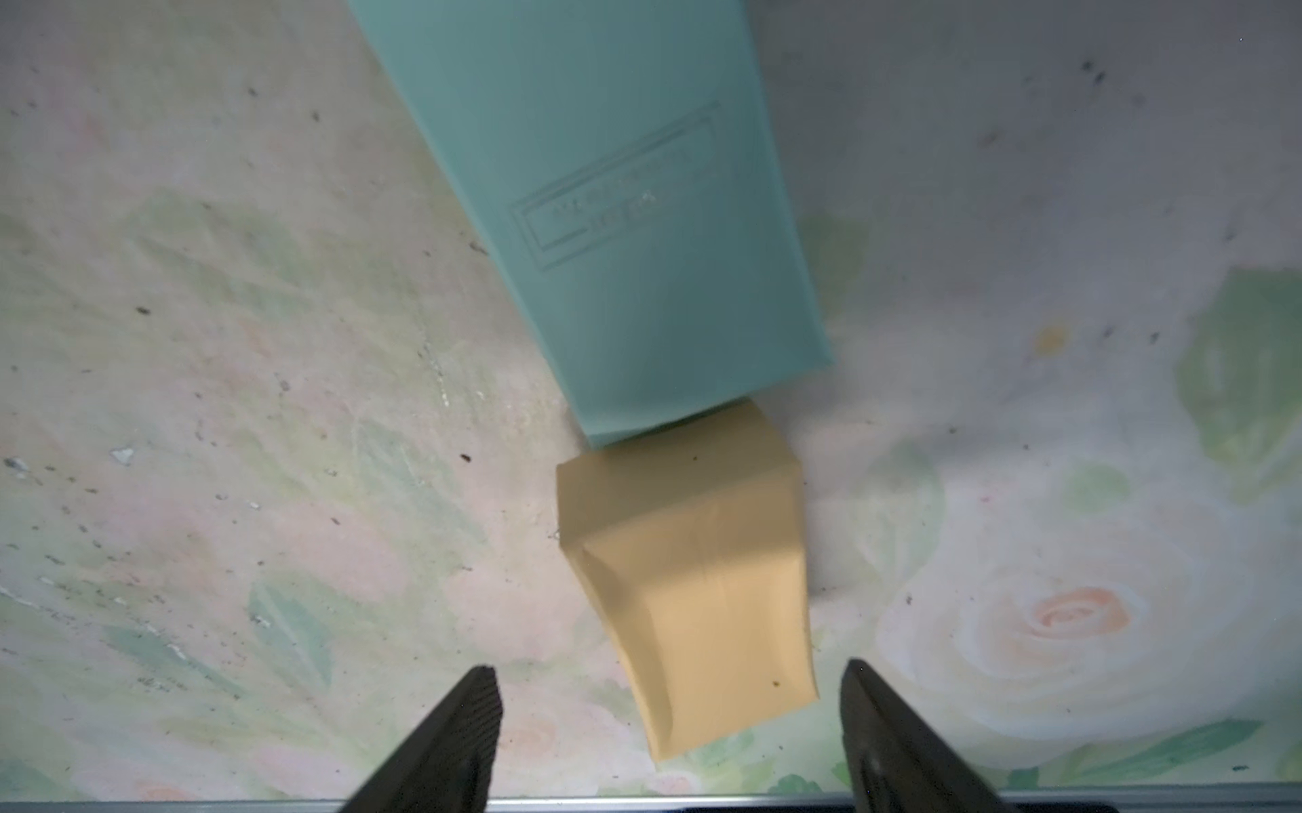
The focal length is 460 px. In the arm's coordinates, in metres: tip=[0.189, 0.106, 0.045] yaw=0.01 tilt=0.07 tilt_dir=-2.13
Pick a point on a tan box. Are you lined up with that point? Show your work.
Tan box: at (680, 506)
Where the gripper would land: (660, 655)
Error right in the picture ≈ 0.003 m
Error up in the picture ≈ 0.037 m
Picture right, in the arm's axes = (cos(yaw), sin(yaw)) = (cos(0.01), sin(0.01)) = (1.000, 0.010)
Picture up, in the arm's axes = (-sin(yaw), cos(yaw)) = (-0.010, 1.000)
Move = error right × picture right + error up × picture up = 0.003 × (1.000, 0.010) + 0.037 × (-0.010, 1.000) = (0.003, 0.037) m
Goal = tip + move = (0.189, 0.106) + (0.003, 0.037) = (0.192, 0.143) m
Distance to move = √(0.003² + 0.037²) = 0.037 m
Lined up (within 0.02 m)? 0.037 ≥ 0.02, so no
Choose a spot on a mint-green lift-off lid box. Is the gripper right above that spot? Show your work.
Mint-green lift-off lid box: at (684, 244)
Where the gripper would land: (660, 655)
Error right in the picture ≈ 0.003 m
Error up in the picture ≈ 0.078 m
Picture right, in the arm's axes = (cos(yaw), sin(yaw)) = (cos(0.01), sin(0.01)) = (1.000, 0.010)
Picture up, in the arm's axes = (-sin(yaw), cos(yaw)) = (-0.010, 1.000)
Move = error right × picture right + error up × picture up = 0.003 × (1.000, 0.010) + 0.078 × (-0.010, 1.000) = (0.002, 0.078) m
Goal = tip + move = (0.189, 0.106) + (0.002, 0.078) = (0.191, 0.184) m
Distance to move = √(0.002² + 0.078²) = 0.078 m
Lined up (within 0.02 m)? 0.078 ≥ 0.02, so no
